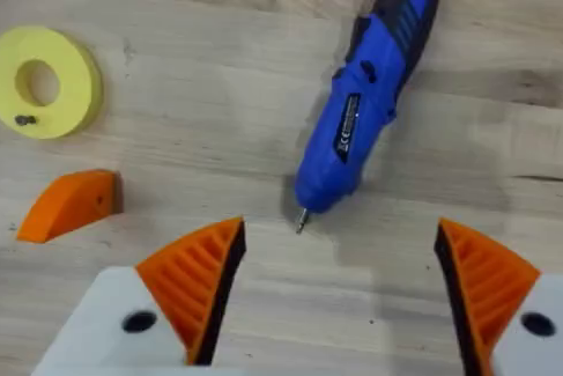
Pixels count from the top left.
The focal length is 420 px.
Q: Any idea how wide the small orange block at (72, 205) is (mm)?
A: It's about 41 millimeters across.
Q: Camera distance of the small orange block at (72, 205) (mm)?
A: It's about 314 millimeters away.
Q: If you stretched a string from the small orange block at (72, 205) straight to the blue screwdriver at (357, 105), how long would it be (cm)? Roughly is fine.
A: Roughly 22 centimeters in a straight line.
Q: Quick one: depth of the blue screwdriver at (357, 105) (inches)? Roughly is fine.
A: Around 12 inches.
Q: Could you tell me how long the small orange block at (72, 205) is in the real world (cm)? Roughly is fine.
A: About 9 centimeters.
